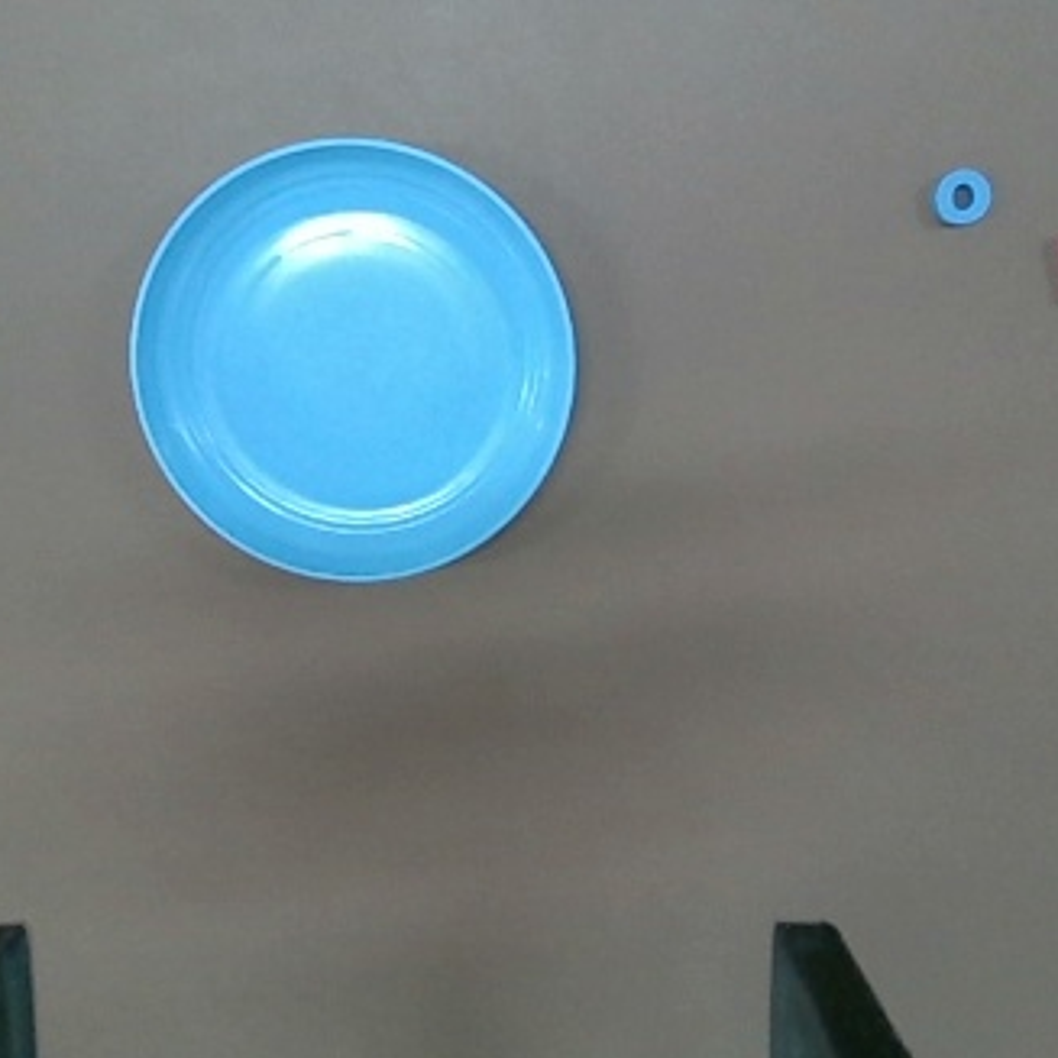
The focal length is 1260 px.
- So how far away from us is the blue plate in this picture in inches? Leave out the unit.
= 22.6
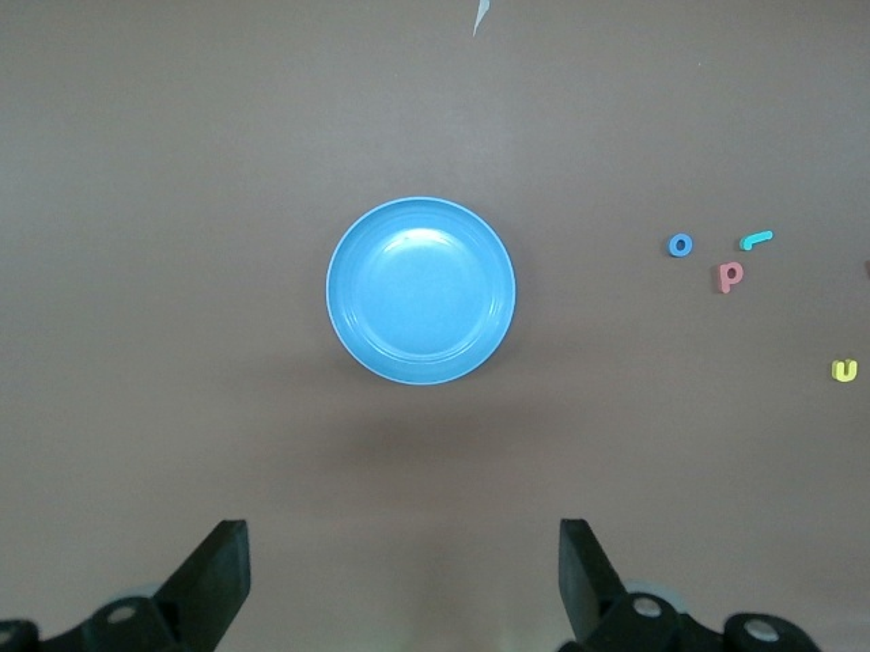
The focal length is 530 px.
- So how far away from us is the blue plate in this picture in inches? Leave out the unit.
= 22.3
